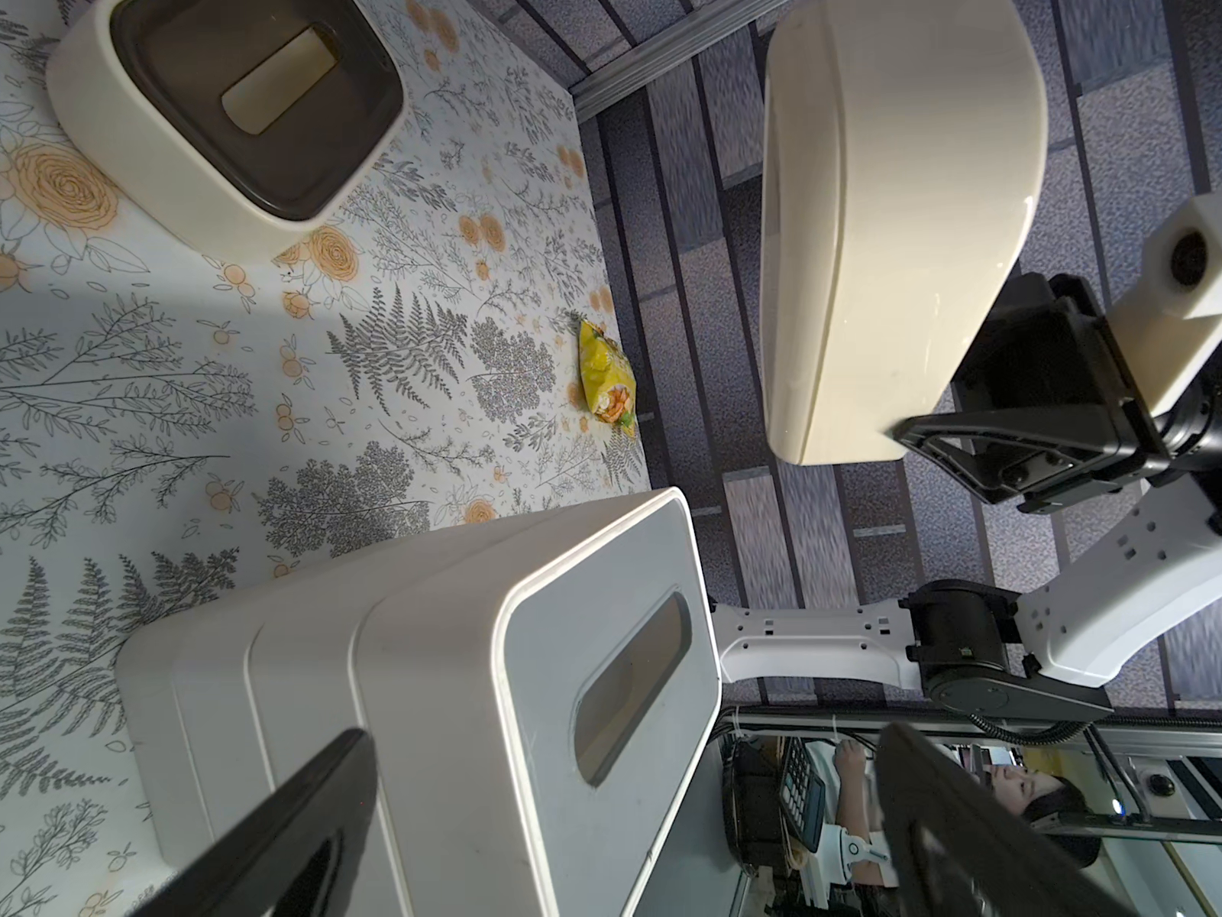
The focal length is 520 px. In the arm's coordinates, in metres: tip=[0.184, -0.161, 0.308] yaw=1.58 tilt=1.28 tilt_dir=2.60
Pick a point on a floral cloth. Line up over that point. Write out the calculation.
Floral cloth: pixel (161, 425)
Going straight down, the gripper lands at: (39, 747)
Error right in the picture ≈ -0.009 m (as if seen from straight overhead; perspective puts the point's pixel right of the landing spot)
Error up in the picture ≈ 0.144 m
Picture right, in the arm's axes = (cos(yaw), sin(yaw)) = (cos(1.58), sin(1.58)) = (-0.009, 1.000)
Picture up, in the arm's axes = (-sin(yaw), cos(yaw)) = (-1.000, -0.009)
Move = error right * picture right + error up * picture up = -0.009 * (-0.009, 1.000) + 0.144 * (-1.000, -0.009) = (-0.144, -0.010) m
New position = tip + move = (0.184, -0.161) + (-0.144, -0.010) = (0.040, -0.171) m
Distance to move = sqrt((-0.144)^2 + (-0.010)^2) = 0.144 m
Already lined up (within 0.02 m)? 0.144 >= 0.02, so no
